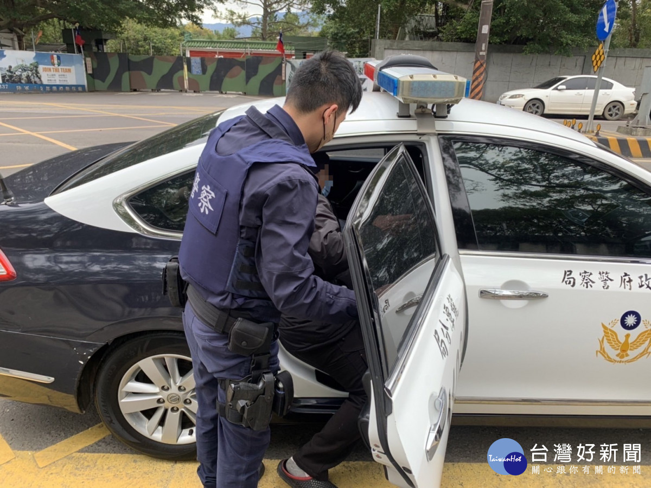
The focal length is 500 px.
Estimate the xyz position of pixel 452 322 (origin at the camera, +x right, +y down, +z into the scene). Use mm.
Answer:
(393, 243, 1550)

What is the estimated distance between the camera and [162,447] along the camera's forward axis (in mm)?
2117

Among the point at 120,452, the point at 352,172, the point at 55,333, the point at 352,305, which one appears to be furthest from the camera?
the point at 352,172

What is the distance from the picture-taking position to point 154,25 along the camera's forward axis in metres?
24.5

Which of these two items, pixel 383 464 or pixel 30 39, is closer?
pixel 383 464

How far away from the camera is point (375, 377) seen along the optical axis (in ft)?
3.80

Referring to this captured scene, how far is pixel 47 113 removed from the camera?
13406 millimetres

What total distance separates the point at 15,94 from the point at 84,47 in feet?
21.2

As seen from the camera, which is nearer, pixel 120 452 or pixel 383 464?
pixel 383 464

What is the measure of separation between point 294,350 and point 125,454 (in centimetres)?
104

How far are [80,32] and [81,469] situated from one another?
26.7 metres

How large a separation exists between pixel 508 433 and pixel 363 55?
28090 millimetres

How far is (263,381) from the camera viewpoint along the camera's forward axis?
56.6 inches

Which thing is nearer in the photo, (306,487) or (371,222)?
(371,222)

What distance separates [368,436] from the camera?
1.17 metres

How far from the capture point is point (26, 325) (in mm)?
1869

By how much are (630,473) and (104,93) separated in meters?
24.8

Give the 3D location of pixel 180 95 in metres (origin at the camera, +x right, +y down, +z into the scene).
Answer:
(-6.59, -6.74, 22.69)

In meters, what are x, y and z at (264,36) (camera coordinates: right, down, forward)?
(-4.87, -16.61, 39.88)

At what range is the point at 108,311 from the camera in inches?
72.7

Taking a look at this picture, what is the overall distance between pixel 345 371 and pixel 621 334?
1.08 meters

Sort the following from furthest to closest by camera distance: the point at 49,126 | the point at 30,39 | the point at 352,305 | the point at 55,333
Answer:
1. the point at 30,39
2. the point at 49,126
3. the point at 55,333
4. the point at 352,305

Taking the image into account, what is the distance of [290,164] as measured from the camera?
4.18ft
